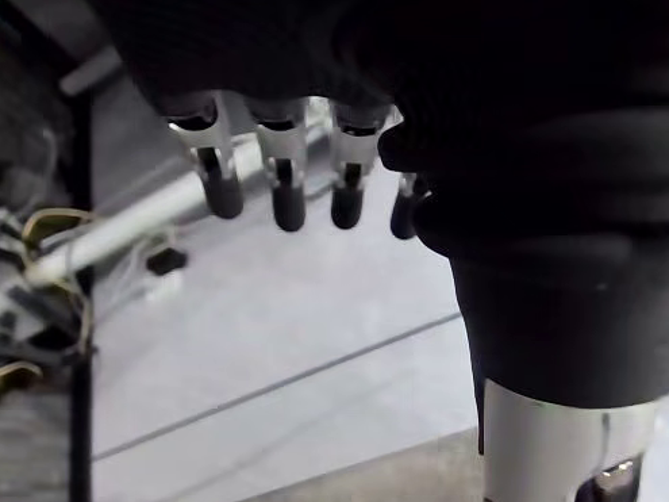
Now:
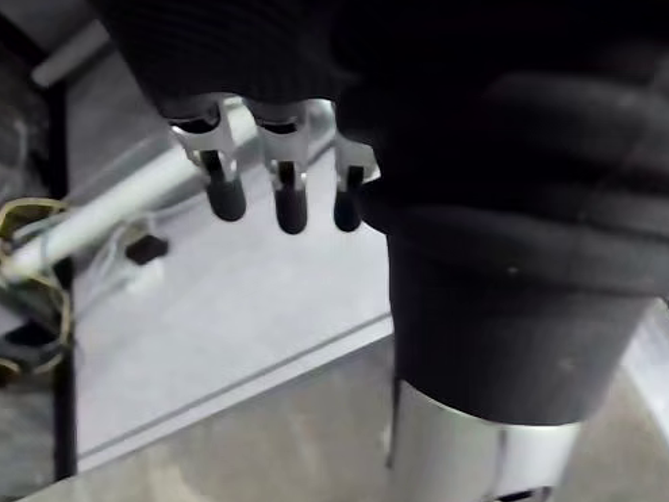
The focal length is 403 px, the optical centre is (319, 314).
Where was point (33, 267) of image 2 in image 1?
[57, 273]
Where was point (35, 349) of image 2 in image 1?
[56, 353]
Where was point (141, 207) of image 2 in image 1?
[163, 221]
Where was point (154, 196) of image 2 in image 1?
[177, 211]
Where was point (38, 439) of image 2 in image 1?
[55, 439]
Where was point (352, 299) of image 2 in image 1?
[363, 322]
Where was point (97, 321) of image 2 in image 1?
[116, 327]
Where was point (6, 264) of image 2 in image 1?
[31, 270]
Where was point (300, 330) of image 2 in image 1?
[312, 349]
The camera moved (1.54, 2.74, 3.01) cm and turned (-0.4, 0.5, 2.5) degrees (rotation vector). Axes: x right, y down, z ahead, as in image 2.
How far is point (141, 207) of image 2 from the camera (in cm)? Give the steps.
In image 1: (163, 221)
Lens distortion: small
Without the rotation = (163, 221) rotated by (0.4, -0.5, -2.5) degrees = (155, 225)
Parallax in y = 225 - 207 = 18 px
Pixels from centre = 225 - 314 = -89 px
Depth = (focal length · move down - pixels from centre · move ahead) / parallax = (403 · 2.74 - (-89) · 3.01) / 18 = (1104.22 - (-267.89)) / 18 = 1372.11 / 18 = 76.2 cm
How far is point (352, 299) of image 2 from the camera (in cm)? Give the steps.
In image 1: (363, 322)
Lens distortion: small
Without the rotation = (363, 322) rotated by (0.4, -0.5, -2.5) degrees = (360, 317)
Parallax in y = 317 - 299 = 18 px
Pixels from centre = 317 - 314 = 3 px
Depth = (focal length · move down - pixels from centre · move ahead) / parallax = (403 · 2.74 - 3 · 3.01) / 18 = (1104.22 - 9.03) / 18 = 1095.19 / 18 = 60.8 cm
